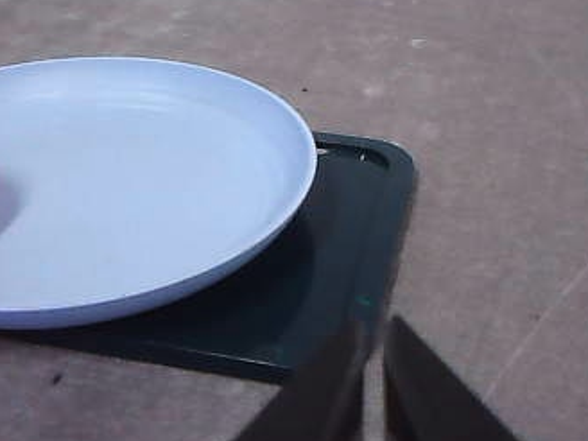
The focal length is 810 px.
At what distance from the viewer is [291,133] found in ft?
1.231

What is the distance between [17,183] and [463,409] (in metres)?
0.312

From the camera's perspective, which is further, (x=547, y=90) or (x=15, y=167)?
(x=547, y=90)

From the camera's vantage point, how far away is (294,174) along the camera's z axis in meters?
0.356

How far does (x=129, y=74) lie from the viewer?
1.396 ft

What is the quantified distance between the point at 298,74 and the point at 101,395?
26.1cm

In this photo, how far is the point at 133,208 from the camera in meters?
0.358

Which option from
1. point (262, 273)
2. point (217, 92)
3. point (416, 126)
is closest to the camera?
point (262, 273)

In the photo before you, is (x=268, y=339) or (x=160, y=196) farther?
(x=160, y=196)

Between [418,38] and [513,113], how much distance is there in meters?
0.114

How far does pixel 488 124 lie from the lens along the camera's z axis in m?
0.447

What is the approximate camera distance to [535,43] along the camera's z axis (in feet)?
1.786

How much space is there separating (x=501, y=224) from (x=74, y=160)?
199mm

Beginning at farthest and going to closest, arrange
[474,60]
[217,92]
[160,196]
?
[474,60]
[217,92]
[160,196]

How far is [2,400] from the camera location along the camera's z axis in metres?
0.284

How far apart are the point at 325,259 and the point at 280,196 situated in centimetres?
3.5

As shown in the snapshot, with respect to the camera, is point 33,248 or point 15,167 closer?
point 33,248

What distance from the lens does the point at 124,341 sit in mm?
297

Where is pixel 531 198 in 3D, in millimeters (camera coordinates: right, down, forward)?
(116, -11, 388)

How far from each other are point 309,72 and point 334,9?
109 mm

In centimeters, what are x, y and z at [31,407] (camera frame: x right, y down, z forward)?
(-8.5, 6.0, 28.2)

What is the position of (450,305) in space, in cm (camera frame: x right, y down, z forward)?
(6.3, 3.4, 32.5)

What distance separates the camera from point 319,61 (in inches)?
19.96
